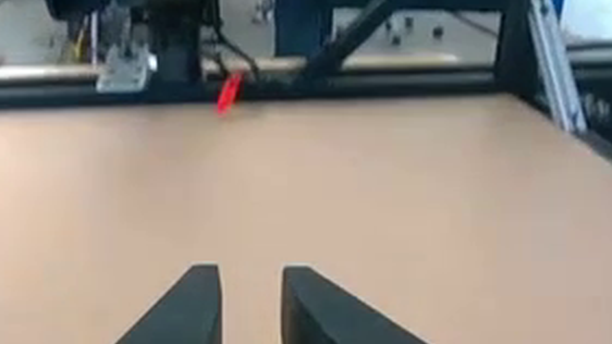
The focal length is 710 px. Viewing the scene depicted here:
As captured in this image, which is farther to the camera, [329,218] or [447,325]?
[329,218]

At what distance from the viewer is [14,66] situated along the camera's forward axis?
0.56m

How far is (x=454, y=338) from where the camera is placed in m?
0.33

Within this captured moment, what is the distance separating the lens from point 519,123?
53.8 centimetres

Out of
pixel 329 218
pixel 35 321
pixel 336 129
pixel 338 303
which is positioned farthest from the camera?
pixel 336 129

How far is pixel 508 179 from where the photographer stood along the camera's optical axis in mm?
461

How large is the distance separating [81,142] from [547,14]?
1.600 ft

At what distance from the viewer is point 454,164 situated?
0.47 meters

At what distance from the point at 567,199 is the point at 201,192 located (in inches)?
8.49

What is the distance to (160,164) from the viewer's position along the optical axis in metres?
0.45

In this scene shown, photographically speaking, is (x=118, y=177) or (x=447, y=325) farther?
(x=118, y=177)

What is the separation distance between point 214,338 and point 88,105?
0.48m

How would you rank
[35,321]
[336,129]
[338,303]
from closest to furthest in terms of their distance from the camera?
[338,303] < [35,321] < [336,129]

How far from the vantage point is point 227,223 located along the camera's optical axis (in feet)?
1.31

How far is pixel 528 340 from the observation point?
13.16 inches

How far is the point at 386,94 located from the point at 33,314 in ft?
1.29

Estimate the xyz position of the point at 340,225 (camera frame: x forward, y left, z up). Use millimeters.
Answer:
(404, -18, -30)

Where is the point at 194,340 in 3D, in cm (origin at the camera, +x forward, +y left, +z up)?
(7.7, 1.2, -1.9)

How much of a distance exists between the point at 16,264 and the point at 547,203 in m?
0.30

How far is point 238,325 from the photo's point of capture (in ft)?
1.07

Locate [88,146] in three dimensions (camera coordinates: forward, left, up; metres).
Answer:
(0.468, 0.150, 0.017)

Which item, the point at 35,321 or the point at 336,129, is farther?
the point at 336,129

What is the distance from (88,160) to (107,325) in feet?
0.54
